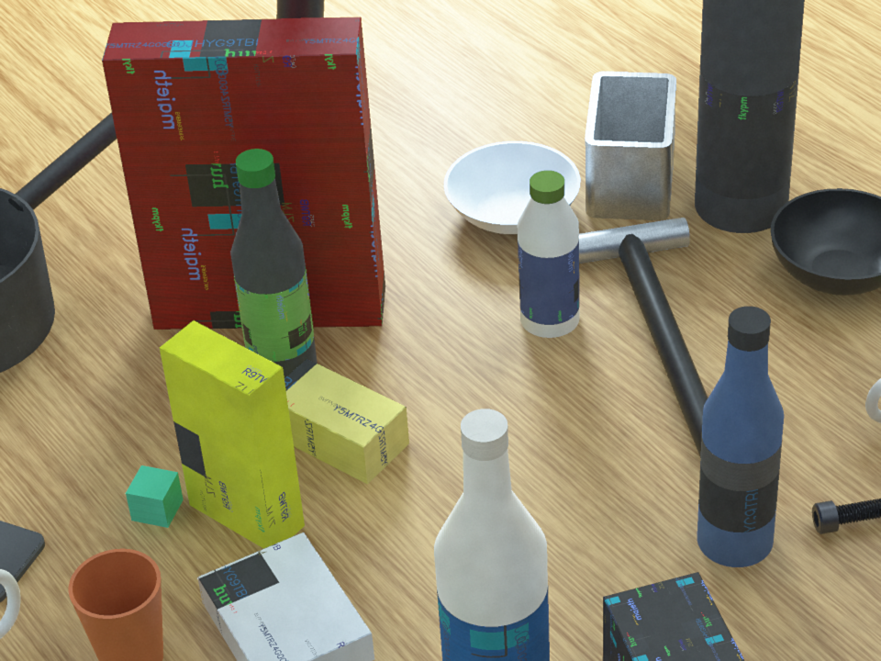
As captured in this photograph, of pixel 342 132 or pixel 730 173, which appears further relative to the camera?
pixel 730 173

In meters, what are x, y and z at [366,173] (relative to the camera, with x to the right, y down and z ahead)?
(-0.062, -0.131, 1.708)

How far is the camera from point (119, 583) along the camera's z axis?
1.54m

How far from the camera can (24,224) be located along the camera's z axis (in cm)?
185.0

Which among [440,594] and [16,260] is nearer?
[440,594]

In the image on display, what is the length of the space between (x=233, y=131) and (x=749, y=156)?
474mm

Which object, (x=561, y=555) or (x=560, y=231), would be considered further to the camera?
(x=560, y=231)

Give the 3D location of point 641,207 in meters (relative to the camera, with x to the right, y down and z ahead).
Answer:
(0.188, -0.115, 1.907)

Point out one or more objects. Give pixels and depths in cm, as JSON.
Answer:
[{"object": "cube", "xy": [154, 496], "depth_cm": 163.4}]

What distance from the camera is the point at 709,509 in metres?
1.56

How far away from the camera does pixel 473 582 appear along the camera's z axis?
1339 millimetres

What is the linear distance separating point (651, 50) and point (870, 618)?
2.560ft

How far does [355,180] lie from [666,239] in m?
0.32

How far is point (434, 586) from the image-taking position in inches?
62.62

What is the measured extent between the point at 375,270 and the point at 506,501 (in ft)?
1.62

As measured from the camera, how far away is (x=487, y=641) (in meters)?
1.37

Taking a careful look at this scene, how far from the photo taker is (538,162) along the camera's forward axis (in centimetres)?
195.6

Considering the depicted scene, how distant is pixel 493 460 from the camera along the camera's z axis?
50.92 inches
